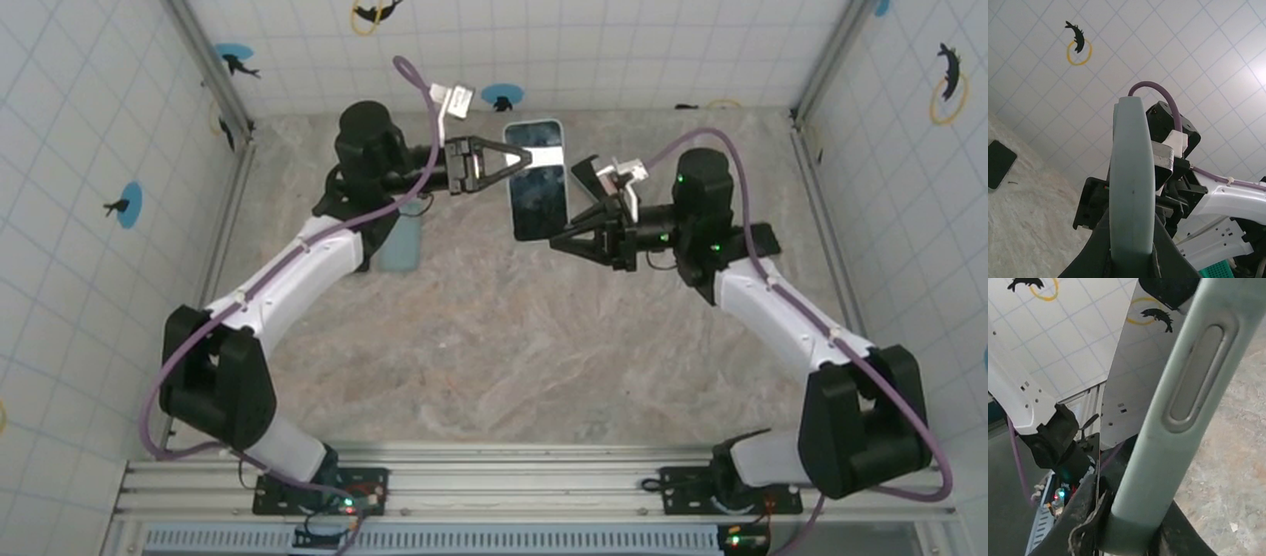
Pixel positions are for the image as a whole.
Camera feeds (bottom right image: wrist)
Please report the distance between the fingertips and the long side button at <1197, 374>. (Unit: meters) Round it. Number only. 0.06
